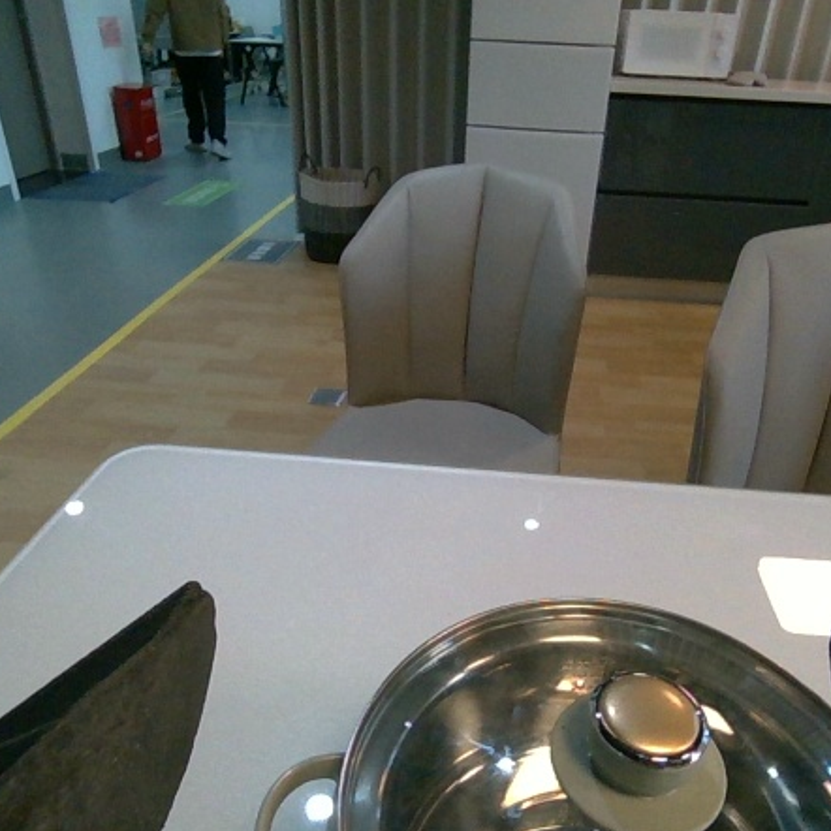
For the fingertips to be even with the lid knob at [651, 722], the arm must advance 120 mm.
In this image, the lid knob at [651, 722] sits on the gripper's right.
For alignment with the pot at [416, 783], the direction of travel is left.
